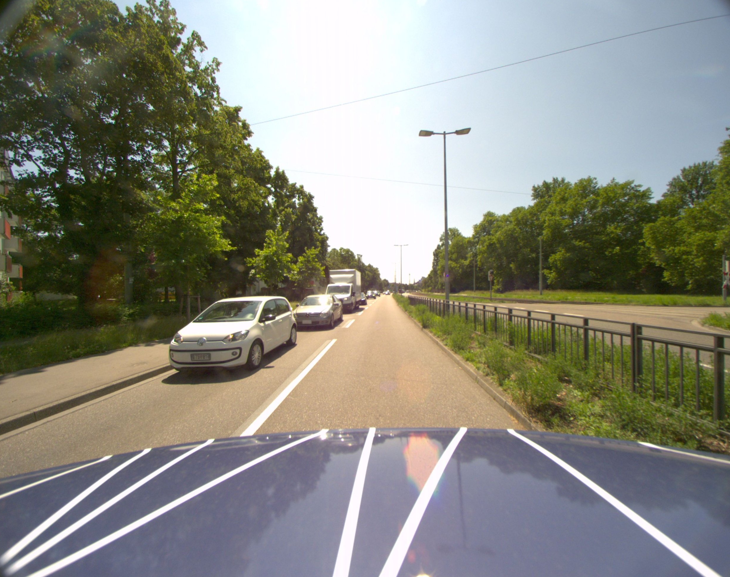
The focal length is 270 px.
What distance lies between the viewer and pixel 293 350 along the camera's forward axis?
7860 millimetres

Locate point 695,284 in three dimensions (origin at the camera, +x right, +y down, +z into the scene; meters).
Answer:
(48.09, -0.52, 37.85)

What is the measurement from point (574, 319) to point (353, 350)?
1306 centimetres

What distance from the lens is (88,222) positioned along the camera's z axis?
11171 millimetres

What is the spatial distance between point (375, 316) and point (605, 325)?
442 inches

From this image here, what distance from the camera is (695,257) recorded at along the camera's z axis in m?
36.9

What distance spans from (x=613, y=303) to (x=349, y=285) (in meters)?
22.6

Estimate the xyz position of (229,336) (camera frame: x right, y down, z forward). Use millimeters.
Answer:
(-2630, 930, 5284)

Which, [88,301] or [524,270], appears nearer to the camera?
[88,301]

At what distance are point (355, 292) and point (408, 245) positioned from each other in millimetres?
23607

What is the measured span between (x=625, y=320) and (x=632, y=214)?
5458 centimetres

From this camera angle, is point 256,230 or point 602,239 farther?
point 602,239

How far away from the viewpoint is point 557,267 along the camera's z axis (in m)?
52.1

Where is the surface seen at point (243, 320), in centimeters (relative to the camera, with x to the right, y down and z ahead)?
(-316, 84, 708)

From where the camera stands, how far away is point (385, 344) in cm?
825

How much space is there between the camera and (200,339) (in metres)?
5.20

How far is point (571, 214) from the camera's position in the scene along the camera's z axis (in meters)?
52.9

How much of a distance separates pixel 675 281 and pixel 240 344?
56081mm

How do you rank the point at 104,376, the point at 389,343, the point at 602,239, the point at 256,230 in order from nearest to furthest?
the point at 104,376 → the point at 389,343 → the point at 256,230 → the point at 602,239

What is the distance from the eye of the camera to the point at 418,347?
25.0ft

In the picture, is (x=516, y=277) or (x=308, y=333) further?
(x=516, y=277)

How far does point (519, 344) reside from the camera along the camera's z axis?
5.73 metres

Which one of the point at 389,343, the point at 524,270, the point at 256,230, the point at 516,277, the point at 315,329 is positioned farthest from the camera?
the point at 516,277
